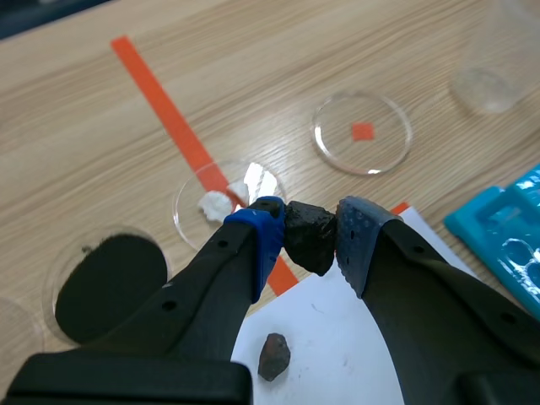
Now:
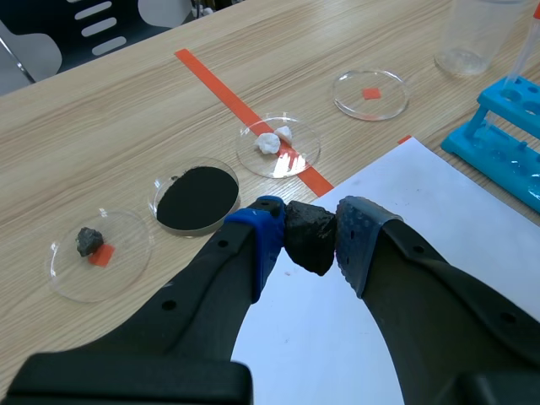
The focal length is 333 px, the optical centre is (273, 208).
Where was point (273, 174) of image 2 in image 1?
hidden
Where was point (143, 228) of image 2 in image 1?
[34, 330]
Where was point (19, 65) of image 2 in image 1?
out of view
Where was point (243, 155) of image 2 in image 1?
[182, 219]
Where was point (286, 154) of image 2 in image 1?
hidden
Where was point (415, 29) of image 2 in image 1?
[429, 33]
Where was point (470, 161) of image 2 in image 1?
[479, 253]
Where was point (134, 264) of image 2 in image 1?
hidden
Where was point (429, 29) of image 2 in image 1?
[447, 35]
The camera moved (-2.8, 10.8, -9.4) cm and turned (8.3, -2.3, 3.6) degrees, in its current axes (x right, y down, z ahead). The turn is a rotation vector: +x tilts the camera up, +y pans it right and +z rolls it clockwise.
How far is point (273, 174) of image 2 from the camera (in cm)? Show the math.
Match in image 1: hidden, so can't triangulate
Estimated depth ~ 34.3 cm
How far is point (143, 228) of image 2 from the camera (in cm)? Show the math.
Match in image 1: (34, 330)
Lens distortion: small
Corrected for the turn = (34, 330) rotated by (-8.3, 2.3, -3.6) degrees = (48, 399)
Shift in y = 399 - 228 = 171 px
Pixels from centre = 399 - 208 = 191 px
Depth = (focal length * move down - pixels from centre * move ahead) / shift = (333 * 10.8 - 191 * (-9.4)) / 171 = (3596.4 - (-1795.4)) / 171 = 5391.8 / 171 = 31.5 cm
